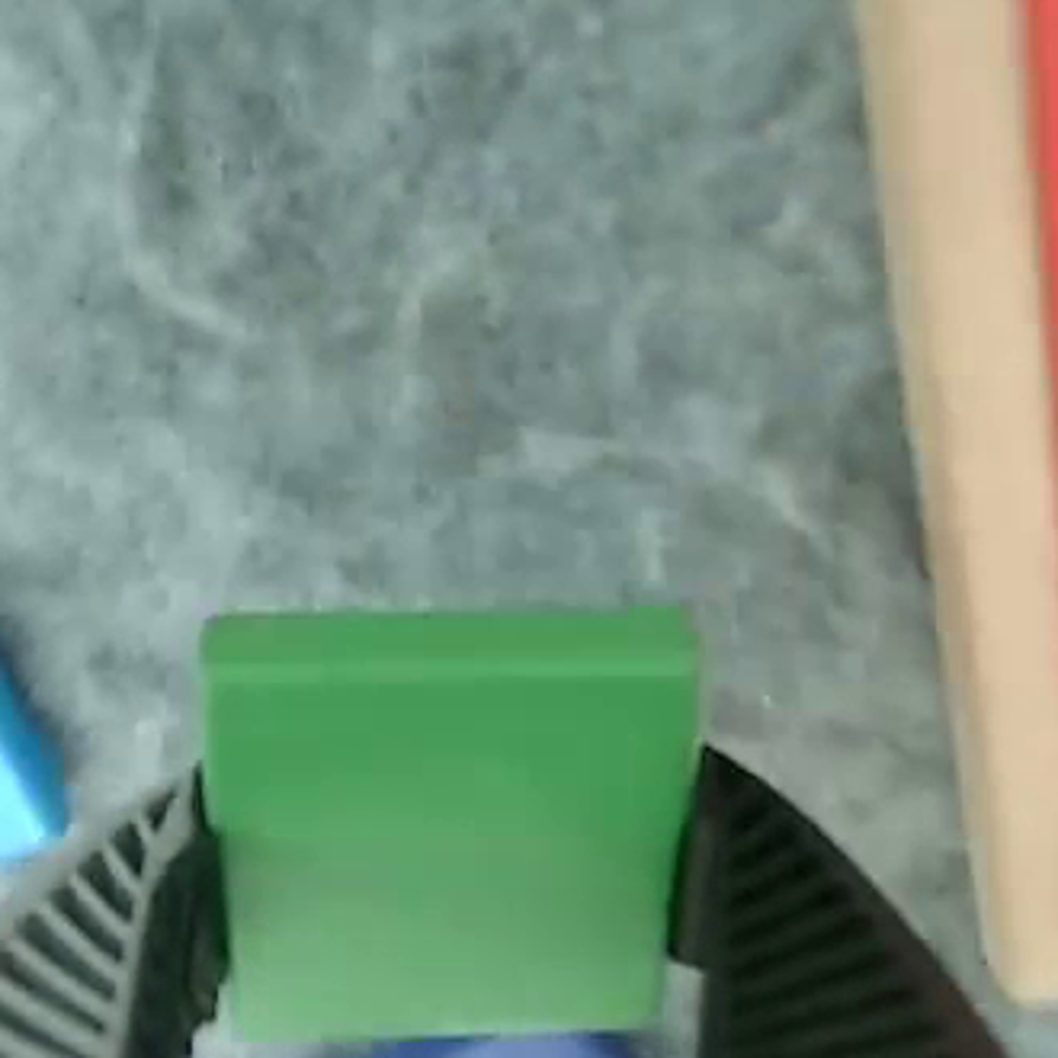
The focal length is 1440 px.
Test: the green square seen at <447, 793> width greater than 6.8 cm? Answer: No.
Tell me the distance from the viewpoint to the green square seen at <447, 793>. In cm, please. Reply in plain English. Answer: Along the camera's viewing axis, the green square seen at <447, 793> is 11.4 cm out.
